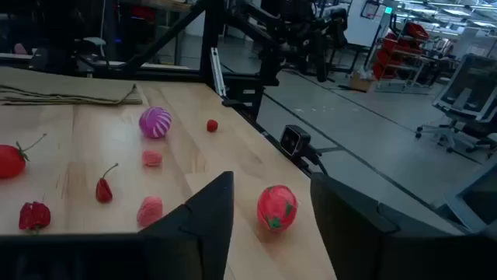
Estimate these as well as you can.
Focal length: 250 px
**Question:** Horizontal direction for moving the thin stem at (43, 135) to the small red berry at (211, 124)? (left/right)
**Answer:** right

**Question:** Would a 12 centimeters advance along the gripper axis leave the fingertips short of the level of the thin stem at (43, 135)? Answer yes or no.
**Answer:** yes

